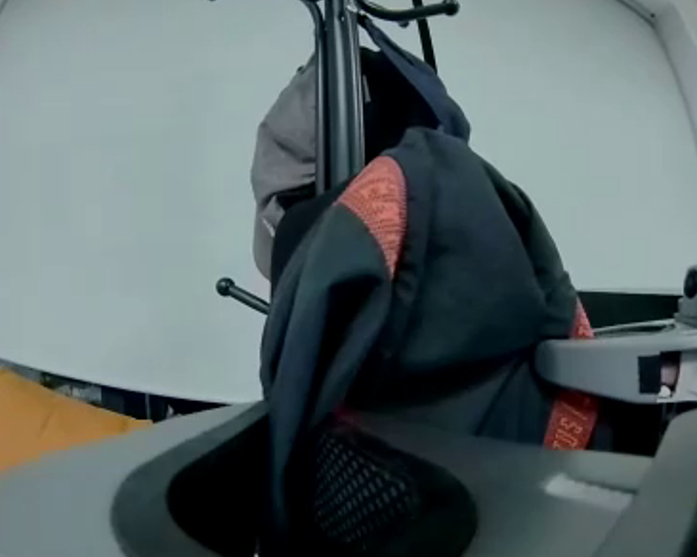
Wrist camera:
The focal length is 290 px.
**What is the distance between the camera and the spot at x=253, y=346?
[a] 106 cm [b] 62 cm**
b

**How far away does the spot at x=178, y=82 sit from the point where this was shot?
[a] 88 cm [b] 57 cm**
b

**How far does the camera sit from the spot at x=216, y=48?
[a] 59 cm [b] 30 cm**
a

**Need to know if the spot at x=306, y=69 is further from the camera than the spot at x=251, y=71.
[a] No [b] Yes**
a

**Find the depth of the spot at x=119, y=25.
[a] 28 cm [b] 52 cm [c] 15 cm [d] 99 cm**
b

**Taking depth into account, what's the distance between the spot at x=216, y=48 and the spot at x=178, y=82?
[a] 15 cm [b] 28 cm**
a

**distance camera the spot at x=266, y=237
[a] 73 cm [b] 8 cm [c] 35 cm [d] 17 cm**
c

